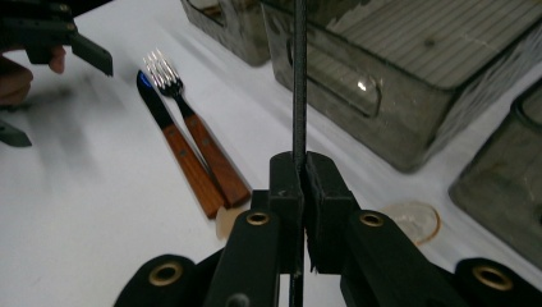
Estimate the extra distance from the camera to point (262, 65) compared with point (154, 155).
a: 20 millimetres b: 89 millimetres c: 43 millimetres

c

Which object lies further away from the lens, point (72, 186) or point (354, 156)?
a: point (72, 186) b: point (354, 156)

a

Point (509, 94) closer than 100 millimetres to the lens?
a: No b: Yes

a

